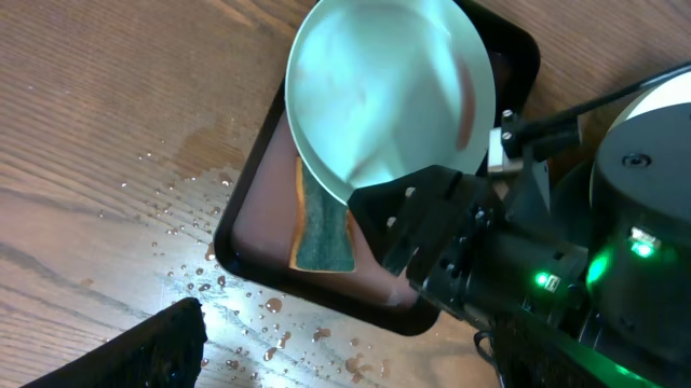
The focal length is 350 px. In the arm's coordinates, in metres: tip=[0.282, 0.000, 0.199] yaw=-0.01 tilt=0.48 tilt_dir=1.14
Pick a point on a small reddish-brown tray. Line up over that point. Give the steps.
Small reddish-brown tray: at (265, 216)
Going straight down, the gripper lands at: (296, 229)
Gap right in the picture: about -0.026 m
Gap up in the picture: about 0.012 m
Picture right, in the arm's axes = (cos(yaw), sin(yaw)) = (cos(-0.01), sin(-0.01)) = (1.000, -0.010)
Picture up, in the arm's axes = (-sin(yaw), cos(yaw)) = (0.010, 1.000)
Move = gap right * picture right + gap up * picture up = -0.026 * (1.000, -0.010) + 0.012 * (0.010, 1.000) = (-0.026, 0.012) m
Target = tip + move = (0.282, 0.000) + (-0.026, 0.012) = (0.256, 0.012) m
Distance to move = sqrt((-0.026)^2 + 0.012^2) = 0.029 m
Lined up before the move (within 0.02 m)? 0.029 >= 0.02, so no
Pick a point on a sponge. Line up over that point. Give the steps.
Sponge: at (322, 233)
Going straight down, the gripper lands at: (296, 229)
Gap right in the picture: about 0.020 m
Gap up in the picture: about -0.001 m
Picture right, in the arm's axes = (cos(yaw), sin(yaw)) = (cos(-0.01), sin(-0.01)) = (1.000, -0.010)
Picture up, in the arm's axes = (-sin(yaw), cos(yaw)) = (0.010, 1.000)
Move = gap right * picture right + gap up * picture up = 0.020 * (1.000, -0.010) + (-0.001) * (0.010, 1.000) = (0.020, -0.001) m
Target = tip + move = (0.282, 0.000) + (0.020, -0.001) = (0.302, -0.001) m
Distance to move = sqrt(0.020^2 + (-0.001)^2) = 0.02002 m
Lined up before the move (within 0.02 m)? 0.02002 >= 0.02, so no
